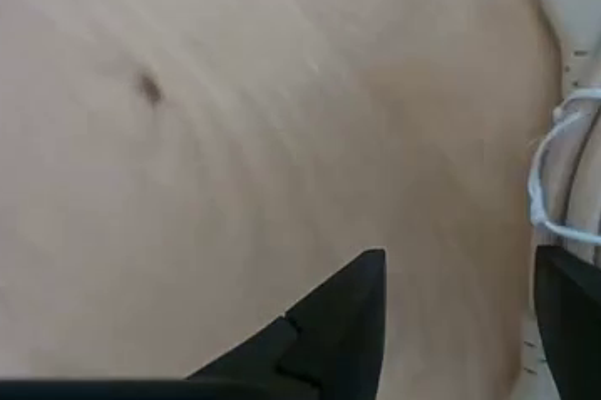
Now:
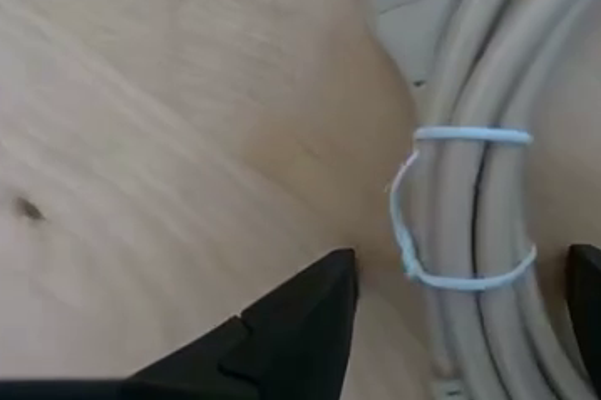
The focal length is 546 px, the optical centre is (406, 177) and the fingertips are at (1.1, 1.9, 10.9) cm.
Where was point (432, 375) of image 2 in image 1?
[525, 310]
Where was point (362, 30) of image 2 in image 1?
out of view
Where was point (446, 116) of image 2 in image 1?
out of view
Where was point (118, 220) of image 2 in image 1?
[233, 117]
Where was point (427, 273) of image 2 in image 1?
[552, 222]
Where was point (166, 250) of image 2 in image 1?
[273, 155]
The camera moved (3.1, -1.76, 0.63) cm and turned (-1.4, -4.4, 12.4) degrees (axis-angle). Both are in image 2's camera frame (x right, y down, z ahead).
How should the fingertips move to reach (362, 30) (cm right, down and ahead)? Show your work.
Same point in image 1: out of view, so can't triangulate
Depth by eye ≈ 10.9 cm
Right of the camera = (x − centre x) × depth / focal length = (362 − 406) × 10.9 / 546 = -0.9 cm
Down from the camera = (y − centre y) × depth / focal length = (30 − 177) × 10.9 / 546 = -2.9 cm
From the fingertips = (right, down, depth) − fingertips = (-0.9, -2.9, 10.9) − (1.1, 1.9, 10.9) = (-2.0, -4.8, 0.0) cm
Is that point where the fingertips would close? no
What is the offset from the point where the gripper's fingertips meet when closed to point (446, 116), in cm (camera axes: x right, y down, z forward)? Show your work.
Same point in image 1: out of view, so can't triangulate
Depth by eye ≈ 9.5 cm
Right of the camera = (x − centre x) × depth / focal length = (446 − 406) × 9.5 / 546 = 0.7 cm
Down from the camera = (y − centre y) × depth / focal length = (116 − 177) × 9.5 / 546 = -1.1 cm
From the fingertips = (right, down, depth) − fingertips = (0.7, -1.1, 9.5) − (1.1, 1.9, 10.9) = (-0.4, -3.0, -1.4) cm
Is that point where the fingertips would close? no
